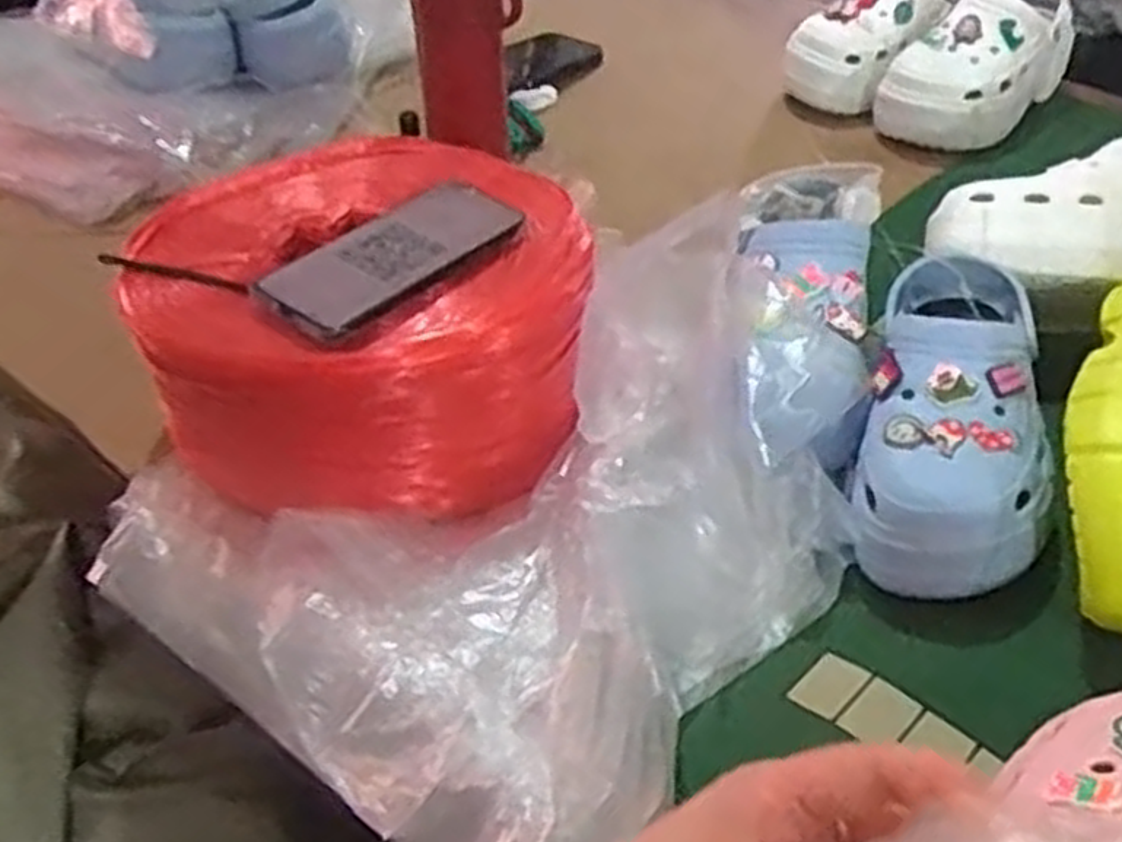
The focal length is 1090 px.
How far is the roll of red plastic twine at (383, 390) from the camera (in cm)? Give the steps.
Edges: (116, 297), (588, 297)
Physical span ≈ 30.0 cm
Span in the image = 588 − 116 = 472 px
Depth = focal length × physical span ÷ span in the image = 1090 × 30.0 ÷ 472 = 69.3 cm
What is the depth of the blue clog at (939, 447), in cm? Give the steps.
Edges: (986, 261), (932, 600)
Physical span ≈ 21.1 cm
Span in the image = √((986 − 932)² + (600 − 261)²) = 343 px
Depth = focal length × physical span ÷ span in the image = 1090 × 21.1 ÷ 343 = 67.1 cm
